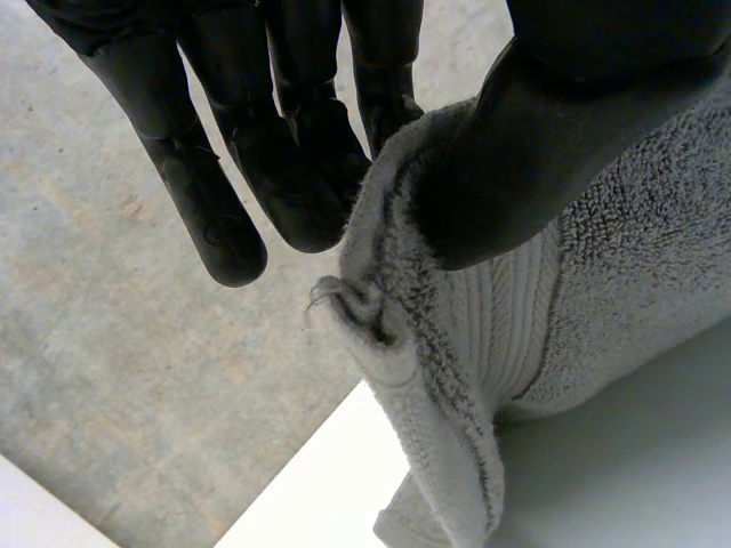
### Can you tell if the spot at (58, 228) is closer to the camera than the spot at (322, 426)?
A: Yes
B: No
A: Yes

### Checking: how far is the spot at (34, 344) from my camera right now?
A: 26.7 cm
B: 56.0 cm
B: 56.0 cm

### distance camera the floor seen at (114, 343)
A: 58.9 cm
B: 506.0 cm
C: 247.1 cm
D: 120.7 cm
A: 58.9 cm

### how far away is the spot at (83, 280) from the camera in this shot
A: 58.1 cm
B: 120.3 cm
A: 58.1 cm

